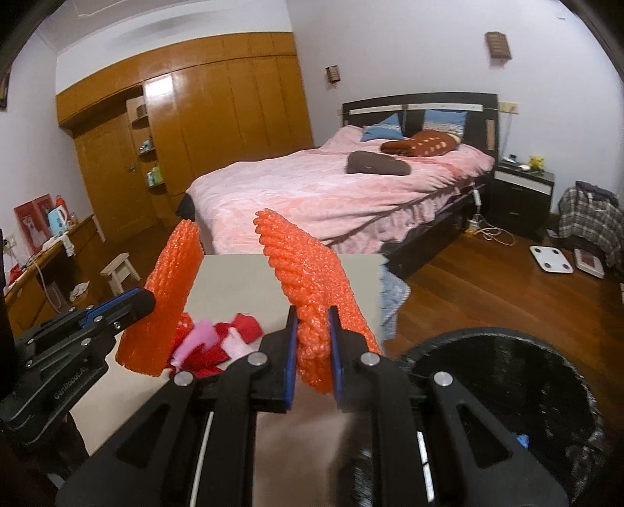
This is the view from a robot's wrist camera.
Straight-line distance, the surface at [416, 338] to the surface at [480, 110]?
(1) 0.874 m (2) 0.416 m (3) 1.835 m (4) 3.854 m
(3)
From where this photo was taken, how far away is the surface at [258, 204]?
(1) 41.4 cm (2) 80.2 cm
(2)
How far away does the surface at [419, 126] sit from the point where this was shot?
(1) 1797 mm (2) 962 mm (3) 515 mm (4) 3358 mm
(1)
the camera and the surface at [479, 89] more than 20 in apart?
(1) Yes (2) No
(1)
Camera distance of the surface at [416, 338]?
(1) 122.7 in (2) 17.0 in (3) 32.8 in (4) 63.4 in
(3)
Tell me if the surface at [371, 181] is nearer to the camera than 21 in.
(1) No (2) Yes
(1)
